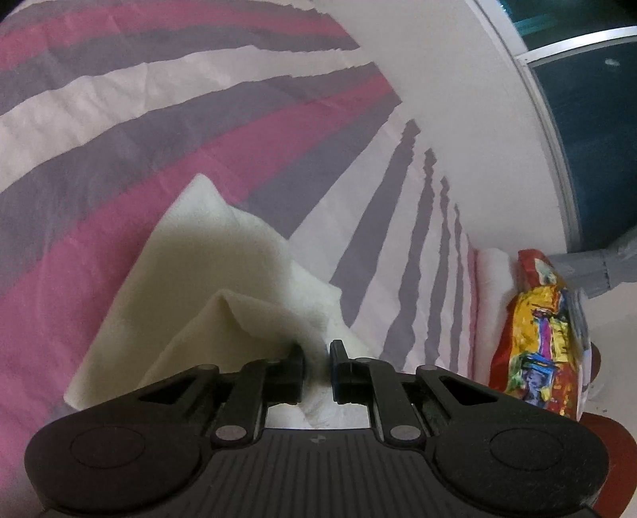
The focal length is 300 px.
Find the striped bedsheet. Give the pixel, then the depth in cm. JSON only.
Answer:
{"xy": [159, 132], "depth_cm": 17.0}

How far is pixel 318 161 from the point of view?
31.6 centimetres

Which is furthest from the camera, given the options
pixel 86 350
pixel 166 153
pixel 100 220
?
pixel 166 153

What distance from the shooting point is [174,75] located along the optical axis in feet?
0.616

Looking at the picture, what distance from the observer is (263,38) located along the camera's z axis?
31.1cm

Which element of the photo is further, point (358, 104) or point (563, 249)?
point (563, 249)

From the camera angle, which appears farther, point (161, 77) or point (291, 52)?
point (291, 52)

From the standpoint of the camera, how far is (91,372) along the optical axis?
105mm

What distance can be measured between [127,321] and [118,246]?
4.2cm

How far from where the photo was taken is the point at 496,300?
27.38 inches

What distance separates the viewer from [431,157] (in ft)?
2.594

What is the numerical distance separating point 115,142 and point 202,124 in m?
0.078

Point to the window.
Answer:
(589, 120)

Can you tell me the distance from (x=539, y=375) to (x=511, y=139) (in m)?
0.680

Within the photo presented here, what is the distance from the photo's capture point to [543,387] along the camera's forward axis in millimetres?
468

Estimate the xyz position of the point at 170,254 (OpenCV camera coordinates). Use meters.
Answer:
(-0.083, -0.012, 0.152)

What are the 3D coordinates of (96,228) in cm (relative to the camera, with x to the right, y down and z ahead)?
(-11.9, -2.5, 12.6)

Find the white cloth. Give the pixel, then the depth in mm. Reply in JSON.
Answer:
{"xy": [207, 255], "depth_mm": 166}

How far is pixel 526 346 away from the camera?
1.803 ft

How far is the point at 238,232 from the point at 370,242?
202 mm
